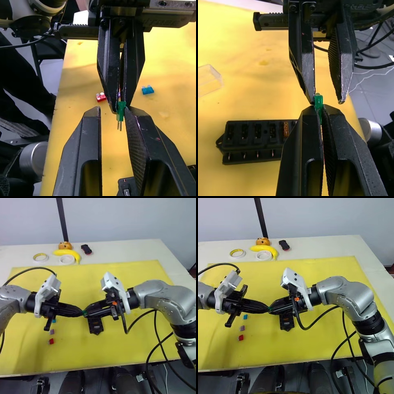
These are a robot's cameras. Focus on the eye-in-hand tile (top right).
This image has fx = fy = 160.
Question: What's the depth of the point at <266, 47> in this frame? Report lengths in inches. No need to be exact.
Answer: Around 14 inches.

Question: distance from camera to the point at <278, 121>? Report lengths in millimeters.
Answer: Around 197 millimeters.

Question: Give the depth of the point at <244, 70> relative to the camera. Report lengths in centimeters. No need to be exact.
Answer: 29 centimeters from the camera.

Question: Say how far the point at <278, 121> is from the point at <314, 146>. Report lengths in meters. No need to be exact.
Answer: That's roughly 0.14 meters.

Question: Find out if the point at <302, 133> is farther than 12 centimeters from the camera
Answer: Nope.

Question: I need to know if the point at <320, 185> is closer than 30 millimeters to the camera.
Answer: Nope.

